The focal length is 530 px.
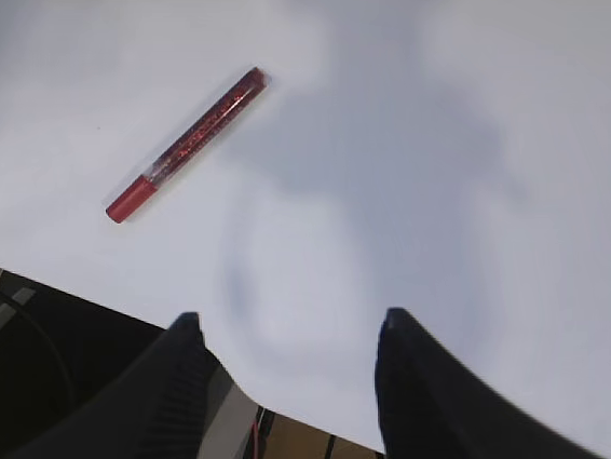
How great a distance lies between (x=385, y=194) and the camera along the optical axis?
0.34 meters

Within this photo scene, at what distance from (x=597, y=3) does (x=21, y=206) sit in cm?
38.3

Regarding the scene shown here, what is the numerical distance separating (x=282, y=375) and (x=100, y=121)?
0.653ft

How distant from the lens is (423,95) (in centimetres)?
33.3

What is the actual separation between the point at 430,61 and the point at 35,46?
0.821ft

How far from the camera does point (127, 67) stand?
33.3 centimetres

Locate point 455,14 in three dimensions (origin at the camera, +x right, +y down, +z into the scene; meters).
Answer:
(0.093, -0.134, 0.331)

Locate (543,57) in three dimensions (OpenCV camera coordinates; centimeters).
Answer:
(14.7, -10.6, 33.2)

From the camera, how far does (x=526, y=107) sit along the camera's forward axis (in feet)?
1.09

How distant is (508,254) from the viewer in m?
0.34

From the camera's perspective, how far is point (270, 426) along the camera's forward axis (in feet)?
3.63

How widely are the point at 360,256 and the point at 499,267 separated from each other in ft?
0.28

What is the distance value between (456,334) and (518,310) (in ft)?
0.14

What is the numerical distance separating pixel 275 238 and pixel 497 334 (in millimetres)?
152

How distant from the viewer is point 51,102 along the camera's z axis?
0.33 meters

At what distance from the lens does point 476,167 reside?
335mm

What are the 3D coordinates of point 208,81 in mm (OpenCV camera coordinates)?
(-61, -94, 333)

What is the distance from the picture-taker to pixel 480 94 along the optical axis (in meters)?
0.33
